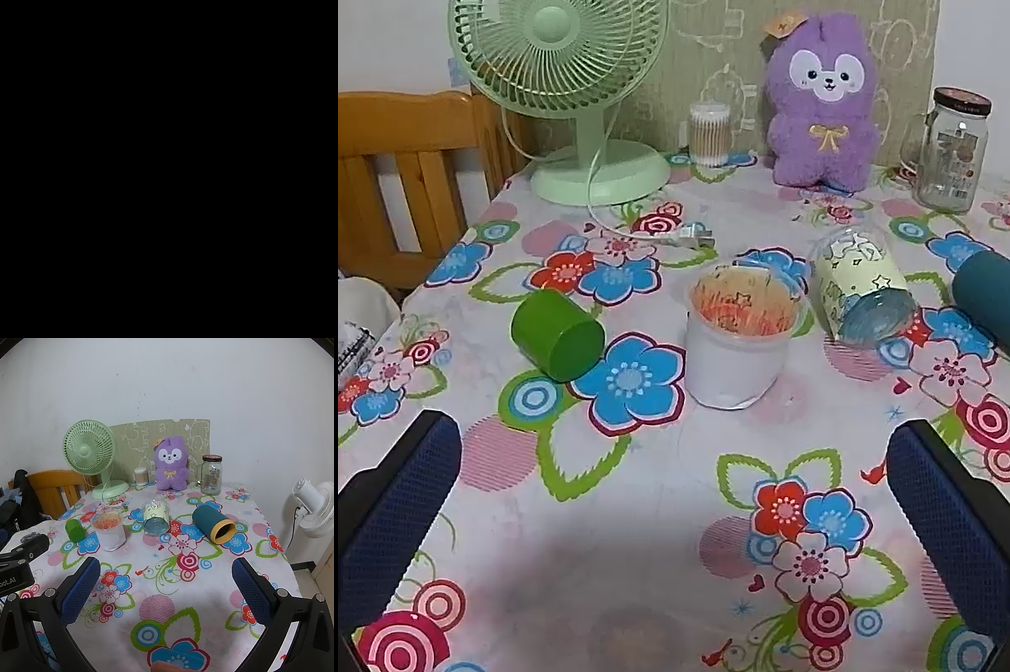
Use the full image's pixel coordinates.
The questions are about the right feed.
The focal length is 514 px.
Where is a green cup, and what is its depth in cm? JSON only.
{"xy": [554, 335], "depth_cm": 32.7}
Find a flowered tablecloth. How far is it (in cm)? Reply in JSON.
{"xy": [666, 572], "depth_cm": 23.4}
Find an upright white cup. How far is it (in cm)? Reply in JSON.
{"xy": [737, 347], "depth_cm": 28.8}
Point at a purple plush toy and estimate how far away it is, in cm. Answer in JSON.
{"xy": [821, 105], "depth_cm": 55.6}
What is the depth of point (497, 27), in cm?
43.4
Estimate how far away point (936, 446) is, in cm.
9.3
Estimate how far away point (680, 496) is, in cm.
27.4
